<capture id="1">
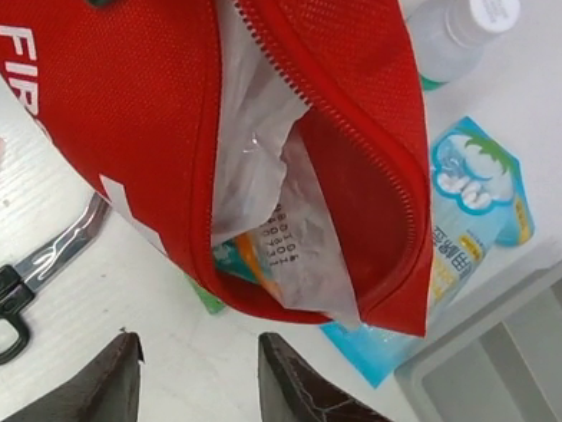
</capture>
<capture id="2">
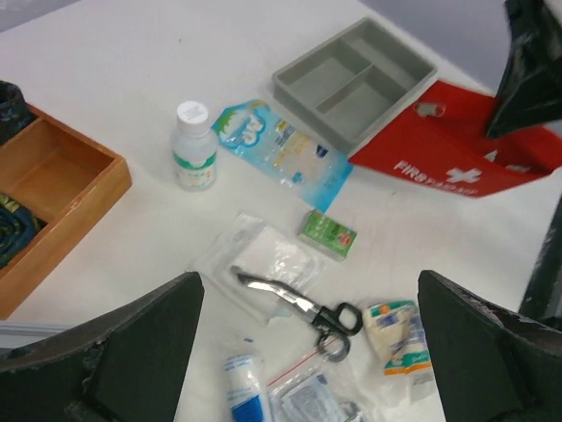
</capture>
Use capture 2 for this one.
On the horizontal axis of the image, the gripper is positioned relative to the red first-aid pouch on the left.
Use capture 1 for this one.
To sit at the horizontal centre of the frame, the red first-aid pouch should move right.
